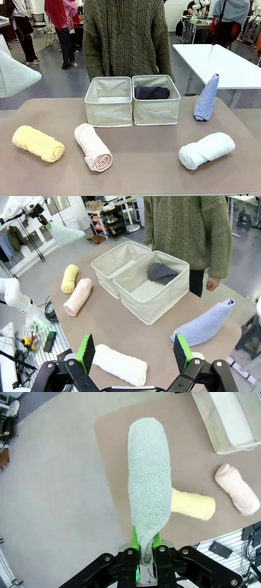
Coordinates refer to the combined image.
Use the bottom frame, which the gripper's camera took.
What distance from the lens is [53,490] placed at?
65.61 inches

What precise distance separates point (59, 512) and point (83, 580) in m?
1.827

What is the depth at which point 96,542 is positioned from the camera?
1.649m

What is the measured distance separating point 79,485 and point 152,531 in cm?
156.7

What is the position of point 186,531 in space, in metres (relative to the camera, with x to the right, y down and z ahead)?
(0.221, 0.155, 0.533)

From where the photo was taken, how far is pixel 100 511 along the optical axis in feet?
5.165

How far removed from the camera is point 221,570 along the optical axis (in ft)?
0.243

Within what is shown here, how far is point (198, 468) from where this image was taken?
49.3cm

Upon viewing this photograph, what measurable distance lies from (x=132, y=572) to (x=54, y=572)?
2511 millimetres

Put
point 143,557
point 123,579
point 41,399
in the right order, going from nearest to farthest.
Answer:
point 123,579 → point 143,557 → point 41,399

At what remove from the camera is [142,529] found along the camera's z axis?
0.125m

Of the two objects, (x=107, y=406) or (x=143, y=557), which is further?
(x=107, y=406)

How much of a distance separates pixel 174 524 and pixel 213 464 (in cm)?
26.8

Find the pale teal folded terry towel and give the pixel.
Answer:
[148,486]

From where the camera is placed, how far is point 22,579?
7.364 feet

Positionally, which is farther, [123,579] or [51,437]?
[51,437]

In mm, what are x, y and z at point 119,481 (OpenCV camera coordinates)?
(-38, -38, 561)

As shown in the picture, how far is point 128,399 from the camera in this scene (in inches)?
52.51
